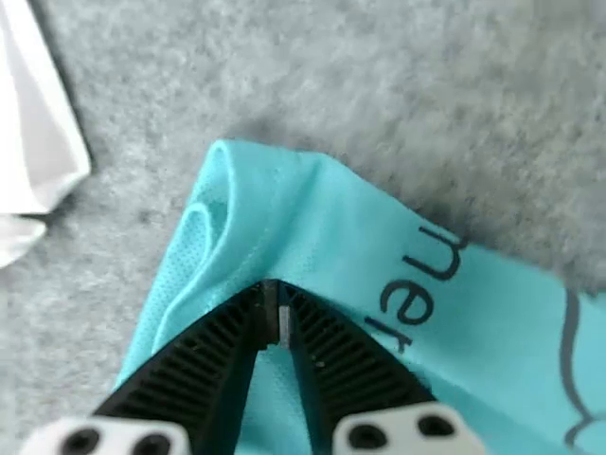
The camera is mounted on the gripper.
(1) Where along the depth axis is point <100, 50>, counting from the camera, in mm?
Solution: ~98 mm
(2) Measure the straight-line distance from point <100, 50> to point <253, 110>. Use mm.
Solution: ~36 mm
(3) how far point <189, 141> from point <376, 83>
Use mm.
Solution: ~47 mm
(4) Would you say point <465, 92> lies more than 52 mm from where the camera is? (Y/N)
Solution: Y
